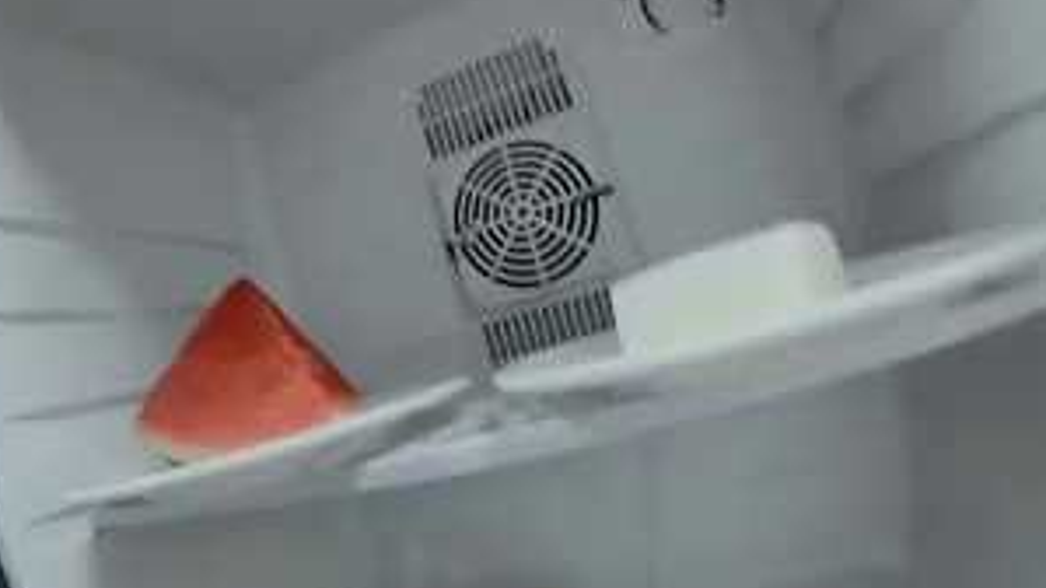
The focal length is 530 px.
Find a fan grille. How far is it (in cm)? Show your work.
Location: (526, 204)
Opposite edges: (493, 282), (560, 148)
Apparent span = √((560 − 493)² + (282 − 148)²) = 150 px
Physical span ≈ 8.5 cm
Distance from the camera = focal length × physical span ÷ apparent span = 530 × 8.5 ÷ 150 = 30.0 cm
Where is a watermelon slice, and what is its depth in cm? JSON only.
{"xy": [246, 379], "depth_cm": 17.7}
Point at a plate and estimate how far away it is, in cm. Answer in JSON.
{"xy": [348, 442], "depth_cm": 13.2}
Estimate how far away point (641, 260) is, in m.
0.28
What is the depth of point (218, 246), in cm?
29.9
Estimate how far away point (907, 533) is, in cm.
24.0
